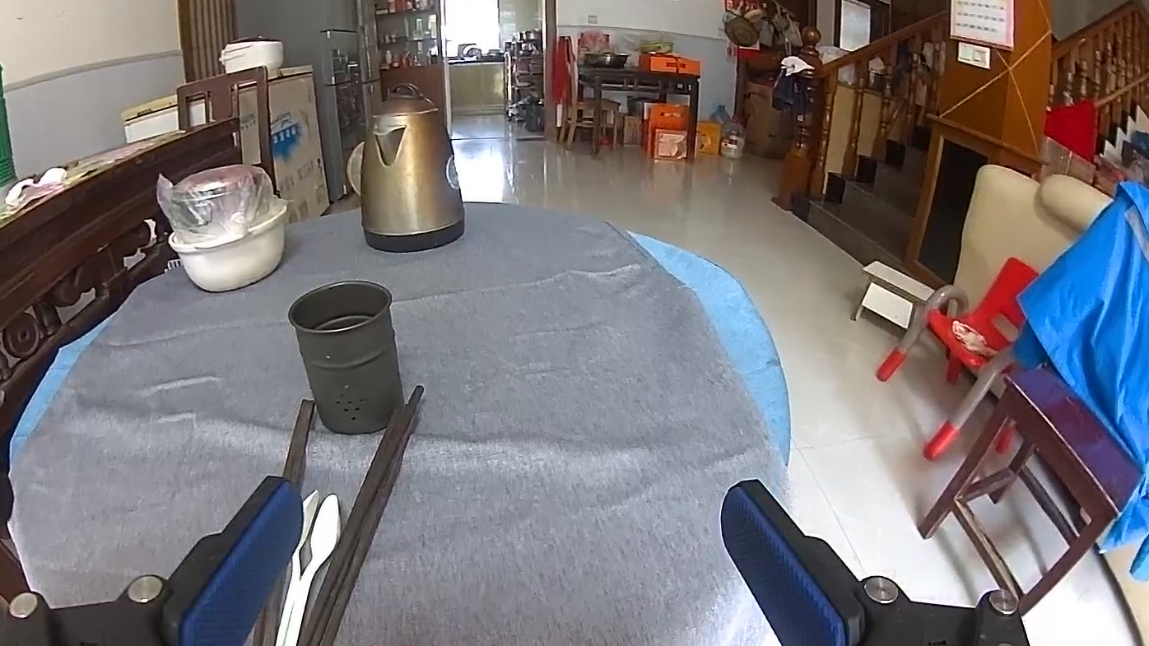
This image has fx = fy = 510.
(1) Would pulling the brass kettle to the right bring it closer to the centre of the photo?
Options: yes | no
Solution: yes
(2) If I flick the brass kettle sideways toward whichever left-or-right border of the image is closest, does it go left or right?
Options: left | right
Solution: left
